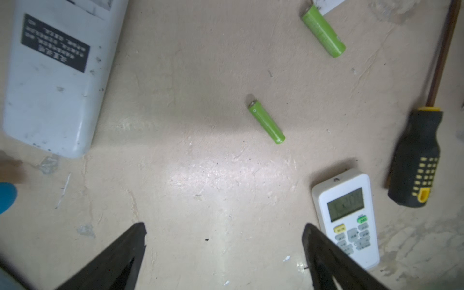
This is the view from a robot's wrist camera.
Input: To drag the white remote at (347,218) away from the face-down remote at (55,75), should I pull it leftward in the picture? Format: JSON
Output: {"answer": "no"}
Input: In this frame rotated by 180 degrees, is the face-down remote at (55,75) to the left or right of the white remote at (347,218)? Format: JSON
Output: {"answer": "right"}
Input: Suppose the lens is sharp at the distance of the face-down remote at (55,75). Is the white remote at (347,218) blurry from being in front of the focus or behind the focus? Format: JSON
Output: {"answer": "behind the focus"}
